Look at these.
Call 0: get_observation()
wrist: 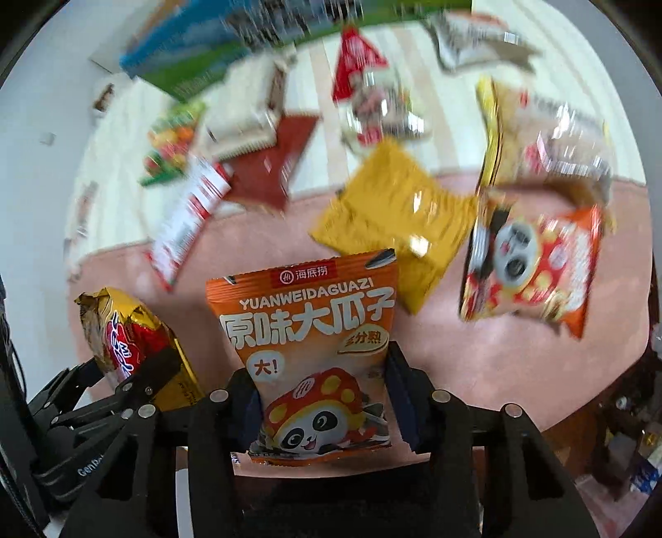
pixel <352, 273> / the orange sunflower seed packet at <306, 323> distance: 25 mm.
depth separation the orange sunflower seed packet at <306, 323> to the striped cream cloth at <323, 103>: 78 mm.
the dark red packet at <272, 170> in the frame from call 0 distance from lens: 187 mm.
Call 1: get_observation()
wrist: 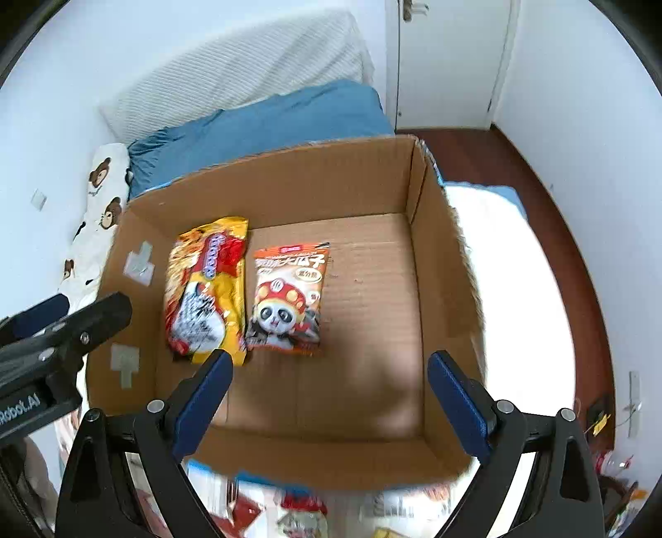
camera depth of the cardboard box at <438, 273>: 186 mm.
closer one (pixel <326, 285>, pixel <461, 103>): Pixel <326, 285>.
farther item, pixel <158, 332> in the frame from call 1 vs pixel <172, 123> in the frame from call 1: Pixel <172, 123> in the frame from call 1.
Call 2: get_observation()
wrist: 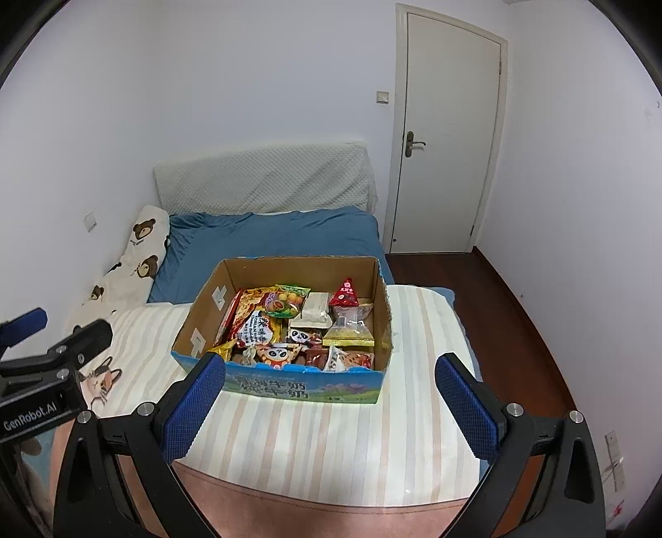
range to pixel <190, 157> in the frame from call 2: 1444 mm.
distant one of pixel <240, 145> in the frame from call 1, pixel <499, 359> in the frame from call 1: Pixel <240, 145> in the frame from call 1.
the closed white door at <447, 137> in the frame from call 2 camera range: 1480 mm.
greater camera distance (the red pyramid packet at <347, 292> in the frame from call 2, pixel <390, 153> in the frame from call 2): Pixel <390, 153> in the frame from call 2.
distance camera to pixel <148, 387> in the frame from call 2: 377 mm.
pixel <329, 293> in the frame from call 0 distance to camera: 90 mm.
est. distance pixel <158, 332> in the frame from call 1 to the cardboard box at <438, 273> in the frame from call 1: 328 mm.
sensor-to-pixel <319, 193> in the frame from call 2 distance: 1637 mm.
